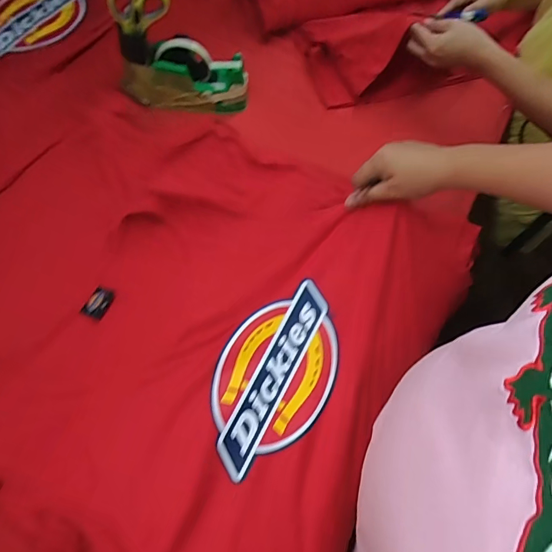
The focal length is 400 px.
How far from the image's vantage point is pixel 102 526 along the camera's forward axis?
402 mm

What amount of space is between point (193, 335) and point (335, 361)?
18.2cm

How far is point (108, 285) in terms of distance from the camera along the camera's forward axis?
0.517m

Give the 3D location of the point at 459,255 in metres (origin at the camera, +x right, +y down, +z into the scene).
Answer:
(0.253, -0.029, 0.556)

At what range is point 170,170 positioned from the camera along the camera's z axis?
54.8 cm

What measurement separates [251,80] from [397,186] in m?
0.336

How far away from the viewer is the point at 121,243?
20.77 inches

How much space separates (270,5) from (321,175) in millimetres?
374

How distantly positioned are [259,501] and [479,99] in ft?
2.500

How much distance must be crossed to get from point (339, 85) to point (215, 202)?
13.19 inches

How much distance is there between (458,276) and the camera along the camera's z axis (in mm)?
557

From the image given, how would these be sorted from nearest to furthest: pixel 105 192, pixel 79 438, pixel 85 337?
pixel 79 438
pixel 85 337
pixel 105 192

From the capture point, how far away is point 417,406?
356 mm

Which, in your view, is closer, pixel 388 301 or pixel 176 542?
pixel 176 542

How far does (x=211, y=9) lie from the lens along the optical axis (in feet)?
2.233

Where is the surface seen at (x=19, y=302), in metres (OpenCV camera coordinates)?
(-0.306, 0.032, 0.482)

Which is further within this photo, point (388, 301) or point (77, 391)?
point (388, 301)

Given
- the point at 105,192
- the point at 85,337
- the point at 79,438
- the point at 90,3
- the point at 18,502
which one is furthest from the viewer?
the point at 90,3

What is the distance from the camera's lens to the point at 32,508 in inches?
15.46

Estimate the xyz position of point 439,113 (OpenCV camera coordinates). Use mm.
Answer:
(301, -298, 741)

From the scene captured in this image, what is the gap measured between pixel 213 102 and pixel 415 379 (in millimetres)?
516

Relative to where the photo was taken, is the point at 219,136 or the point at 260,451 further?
the point at 219,136

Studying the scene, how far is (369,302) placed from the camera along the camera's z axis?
1.848 feet
